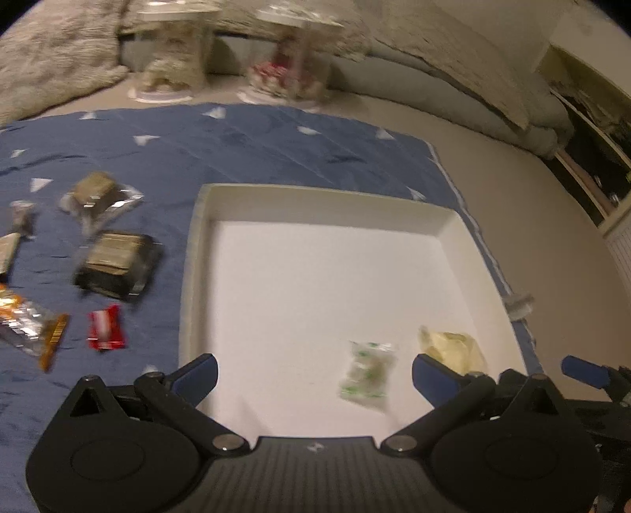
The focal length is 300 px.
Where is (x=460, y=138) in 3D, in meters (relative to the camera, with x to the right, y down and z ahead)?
(0.451, -0.463, 0.748)

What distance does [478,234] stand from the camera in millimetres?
453

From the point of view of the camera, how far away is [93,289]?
22.9 centimetres

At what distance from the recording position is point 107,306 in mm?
230

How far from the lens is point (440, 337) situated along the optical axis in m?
0.275

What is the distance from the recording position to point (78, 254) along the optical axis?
245 mm

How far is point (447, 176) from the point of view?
20.71 inches

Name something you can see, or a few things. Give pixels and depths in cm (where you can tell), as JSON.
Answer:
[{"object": "red candy", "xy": [106, 327], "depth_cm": 20.8}, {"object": "white shallow box", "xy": [205, 220]}, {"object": "orange-silver wrapper", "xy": [31, 323]}, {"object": "cream-yellow snack bag", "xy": [450, 349], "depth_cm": 26.7}, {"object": "green-printed clear candy wrapper", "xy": [366, 373]}]

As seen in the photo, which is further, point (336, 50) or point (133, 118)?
point (336, 50)

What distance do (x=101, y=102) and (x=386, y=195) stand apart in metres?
0.644

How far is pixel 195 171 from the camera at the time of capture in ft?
1.130

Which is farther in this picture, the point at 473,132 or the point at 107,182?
the point at 473,132

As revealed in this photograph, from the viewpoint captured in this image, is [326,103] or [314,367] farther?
[326,103]

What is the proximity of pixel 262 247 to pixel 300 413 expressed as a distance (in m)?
0.173

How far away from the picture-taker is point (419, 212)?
0.359 m

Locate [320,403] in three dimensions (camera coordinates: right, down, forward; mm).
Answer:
(5, 97, 235)

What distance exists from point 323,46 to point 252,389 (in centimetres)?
63.7

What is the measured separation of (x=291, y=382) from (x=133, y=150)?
394 mm
